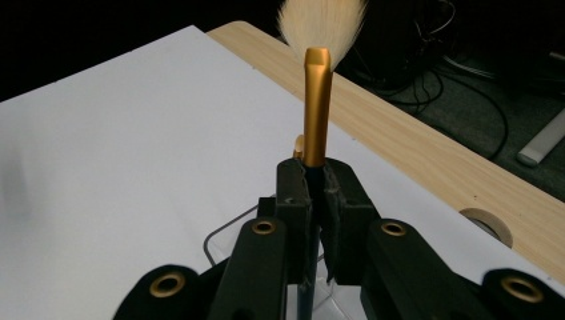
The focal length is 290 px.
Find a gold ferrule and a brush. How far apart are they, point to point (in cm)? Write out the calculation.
Gold ferrule: pixel (316, 60), depth ≈ 8.3 cm
Brush: pixel (319, 23), depth ≈ 8.4 cm
Gap in the image plane ≈ 1.1 cm
Depth gap = 8.4 − 8.3 = 0.1 cm
Total distance = √(gap in the image plane² + depth gap²) = √(1.1² + 0.1²) = 1.1 cm
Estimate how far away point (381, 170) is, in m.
0.30
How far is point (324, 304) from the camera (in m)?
0.22
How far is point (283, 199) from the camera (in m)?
0.08
